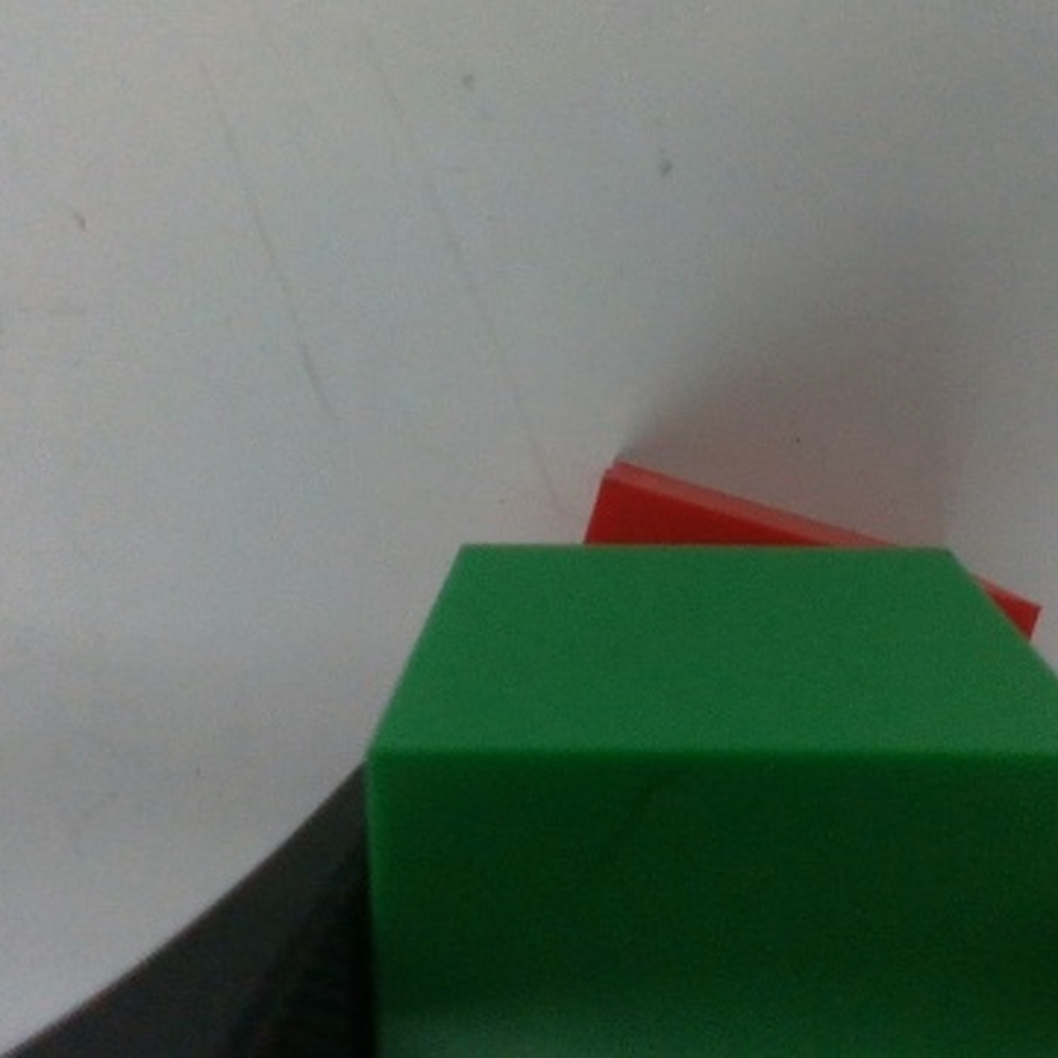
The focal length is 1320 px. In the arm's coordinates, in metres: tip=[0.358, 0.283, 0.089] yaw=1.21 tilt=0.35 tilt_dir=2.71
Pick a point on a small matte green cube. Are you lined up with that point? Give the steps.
Small matte green cube: at (745, 777)
Where the gripper would land: (700, 894)
Error right in the picture ≈ 0.001 m
Error up in the picture ≈ 0.015 m
Picture right, in the arm's axes = (cos(yaw), sin(yaw)) = (cos(1.21), sin(1.21)) = (0.353, 0.936)
Picture up, in the arm's axes = (-sin(yaw), cos(yaw)) = (-0.936, 0.353)
Move = error right × picture right + error up × picture up = 0.001 × (0.353, 0.936) + 0.015 × (-0.936, 0.353) = (-0.014, 0.006) m
New position = tip + move = (0.358, 0.283) + (-0.014, 0.006) = (0.344, 0.289) m
Length of the move = √((-0.014)² + 0.006²) = 0.015 m
Lined up (within 0.02 m)? 0.015 < 0.02, so yes
